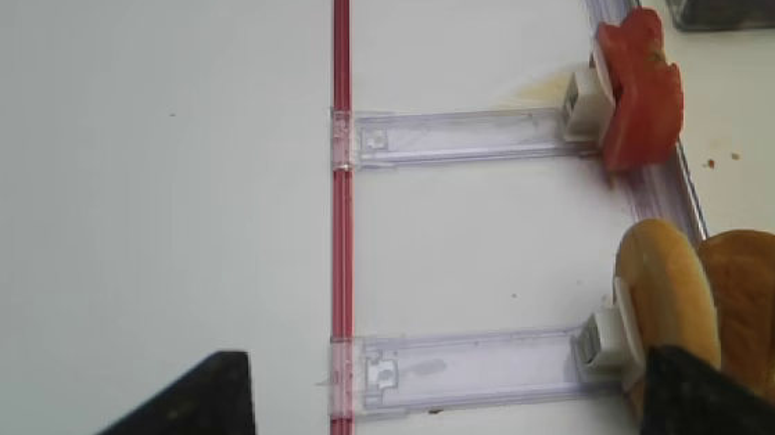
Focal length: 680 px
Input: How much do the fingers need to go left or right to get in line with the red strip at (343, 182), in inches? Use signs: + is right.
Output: -2.2
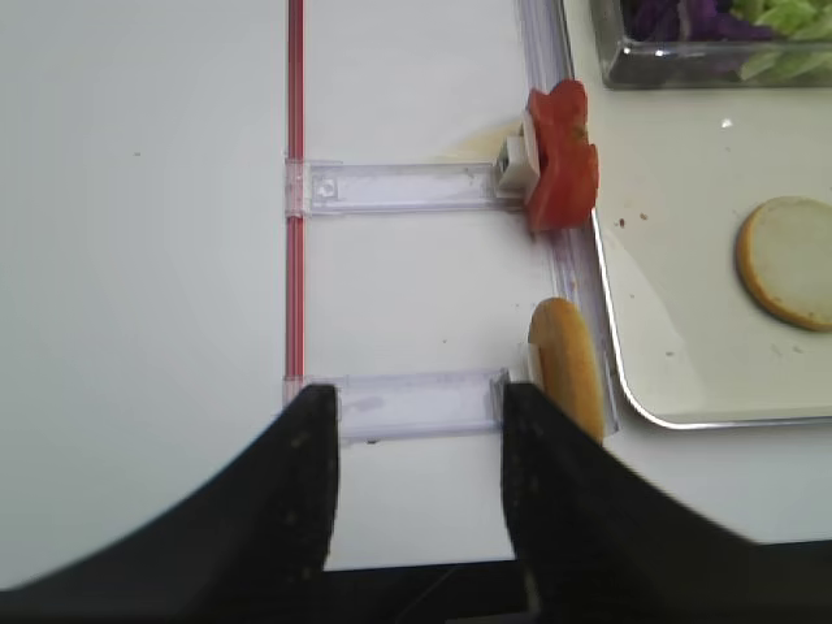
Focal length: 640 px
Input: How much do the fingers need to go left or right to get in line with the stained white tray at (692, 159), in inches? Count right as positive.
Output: 7.3
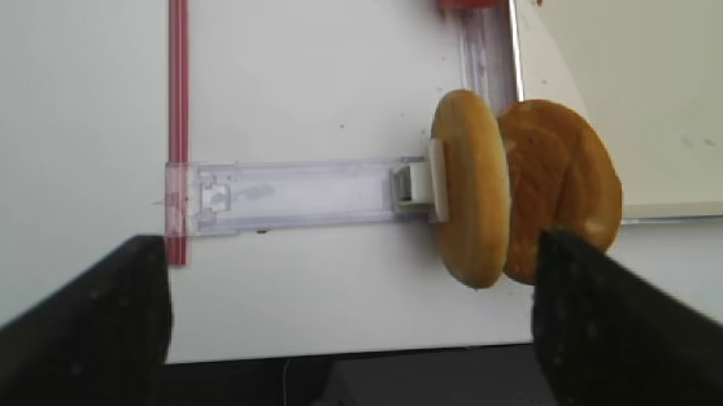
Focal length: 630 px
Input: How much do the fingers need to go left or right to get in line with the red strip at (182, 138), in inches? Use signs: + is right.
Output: -3.5
